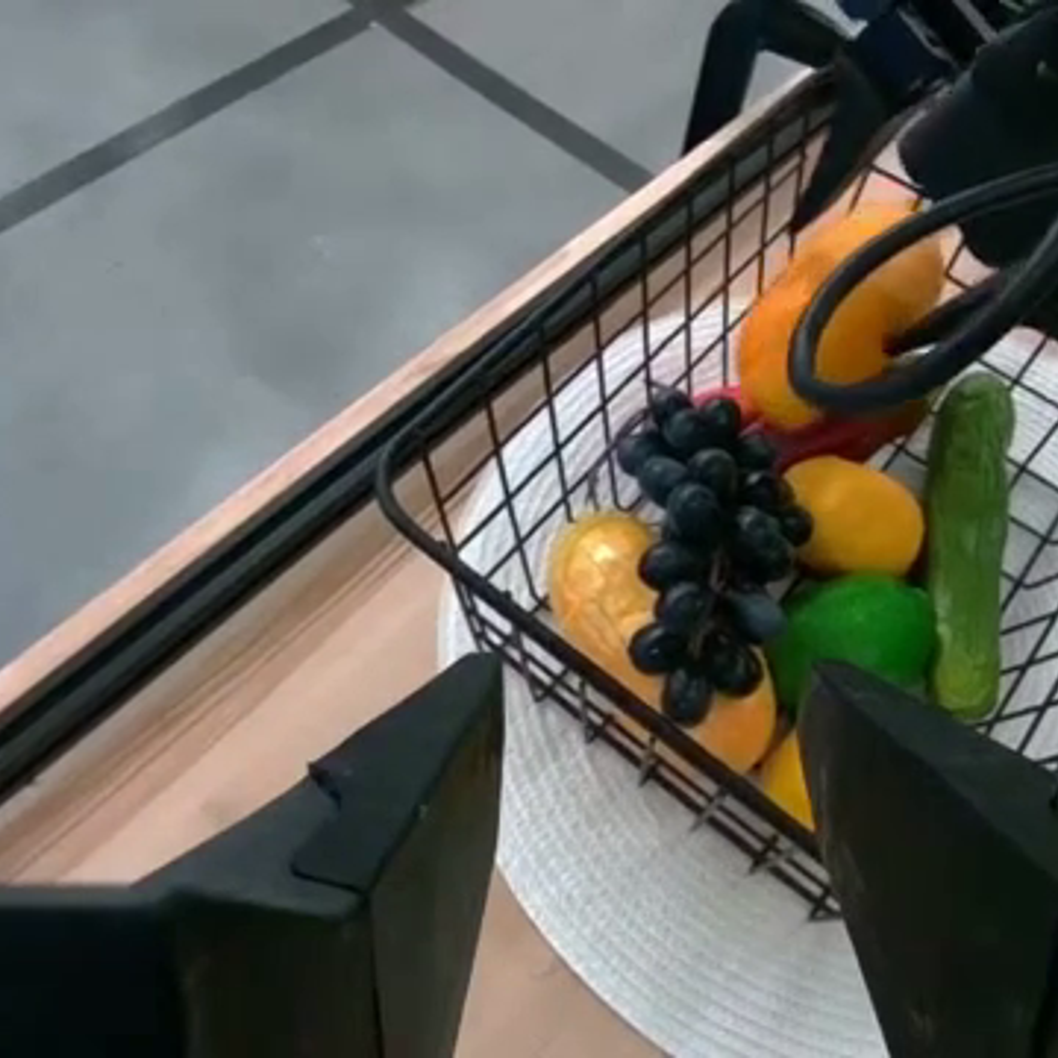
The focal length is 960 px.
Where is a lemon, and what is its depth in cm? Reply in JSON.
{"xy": [853, 515], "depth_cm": 37.1}
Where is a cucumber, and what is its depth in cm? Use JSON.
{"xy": [971, 545], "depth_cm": 38.1}
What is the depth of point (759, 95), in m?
0.601
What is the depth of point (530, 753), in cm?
36.8
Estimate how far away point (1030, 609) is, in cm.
41.3
